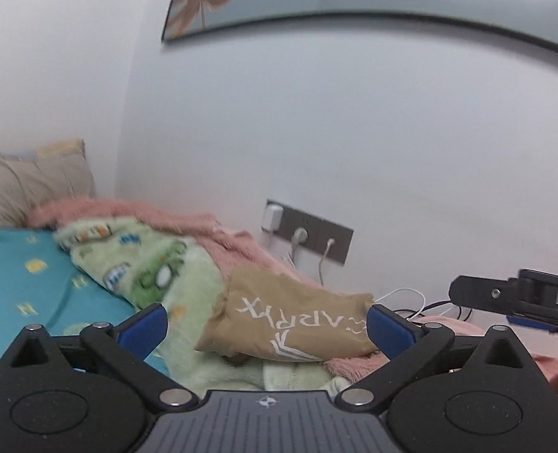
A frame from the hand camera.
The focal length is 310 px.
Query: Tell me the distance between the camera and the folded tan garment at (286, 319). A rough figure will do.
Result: 434 millimetres
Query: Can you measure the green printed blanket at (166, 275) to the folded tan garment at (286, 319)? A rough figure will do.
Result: 317 millimetres
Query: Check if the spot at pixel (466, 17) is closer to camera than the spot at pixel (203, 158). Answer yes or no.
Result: Yes
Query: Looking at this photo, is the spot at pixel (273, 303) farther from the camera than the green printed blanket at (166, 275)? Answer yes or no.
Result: No
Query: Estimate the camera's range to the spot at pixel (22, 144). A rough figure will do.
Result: 949 millimetres
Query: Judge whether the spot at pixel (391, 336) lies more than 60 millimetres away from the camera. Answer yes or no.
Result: Yes
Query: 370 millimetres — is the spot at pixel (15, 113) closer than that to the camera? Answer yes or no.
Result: No
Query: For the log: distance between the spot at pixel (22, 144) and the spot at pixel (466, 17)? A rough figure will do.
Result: 1580 millimetres
